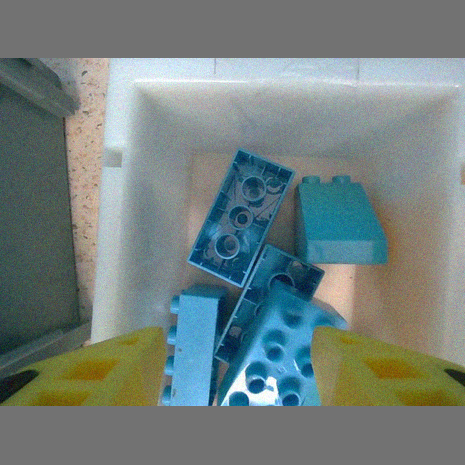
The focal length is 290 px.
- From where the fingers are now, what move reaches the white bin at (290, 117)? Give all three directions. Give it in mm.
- 20 millimeters right / 65 millimeters up / 50 millimeters forward
